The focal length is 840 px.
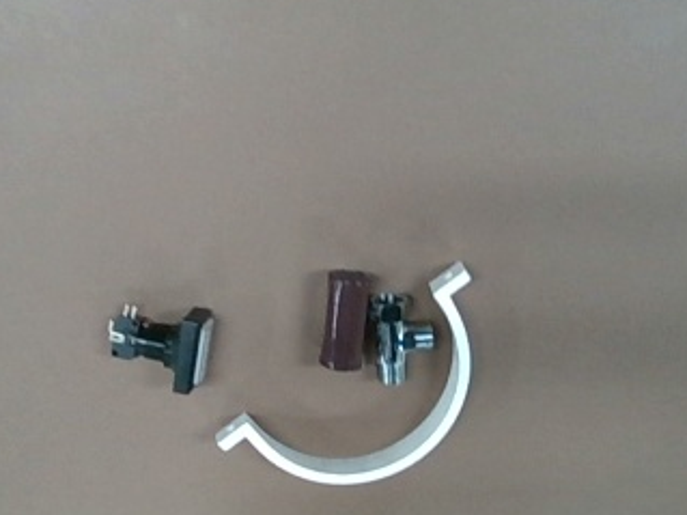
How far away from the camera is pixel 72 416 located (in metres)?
0.553

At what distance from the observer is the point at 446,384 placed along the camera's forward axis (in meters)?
0.566

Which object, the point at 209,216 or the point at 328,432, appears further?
the point at 328,432

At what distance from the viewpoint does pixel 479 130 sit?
1.756ft

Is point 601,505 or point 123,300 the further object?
point 601,505

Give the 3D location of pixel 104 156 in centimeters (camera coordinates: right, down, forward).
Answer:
(-15.1, -6.4, 51.7)

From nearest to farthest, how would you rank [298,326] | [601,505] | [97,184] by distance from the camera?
[97,184]
[298,326]
[601,505]

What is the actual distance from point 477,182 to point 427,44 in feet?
0.301

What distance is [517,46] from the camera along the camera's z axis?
1.725ft

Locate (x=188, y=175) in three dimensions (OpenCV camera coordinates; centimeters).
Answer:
(-9.9, -5.2, 52.4)

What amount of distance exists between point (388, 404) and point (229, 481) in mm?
124

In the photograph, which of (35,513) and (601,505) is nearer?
(35,513)

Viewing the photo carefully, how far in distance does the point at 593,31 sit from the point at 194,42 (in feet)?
0.799

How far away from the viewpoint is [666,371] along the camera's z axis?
23.03 inches

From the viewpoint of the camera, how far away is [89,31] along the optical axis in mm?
499

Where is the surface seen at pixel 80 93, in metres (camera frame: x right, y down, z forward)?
(-0.163, -0.101, 0.507)

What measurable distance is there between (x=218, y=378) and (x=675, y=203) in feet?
1.047

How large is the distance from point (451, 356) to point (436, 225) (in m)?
0.091

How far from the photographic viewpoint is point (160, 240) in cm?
53.2

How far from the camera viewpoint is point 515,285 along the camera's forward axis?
56.1cm

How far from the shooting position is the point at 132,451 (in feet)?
1.845

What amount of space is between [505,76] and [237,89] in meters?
0.165

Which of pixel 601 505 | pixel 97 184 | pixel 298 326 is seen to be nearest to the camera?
pixel 97 184
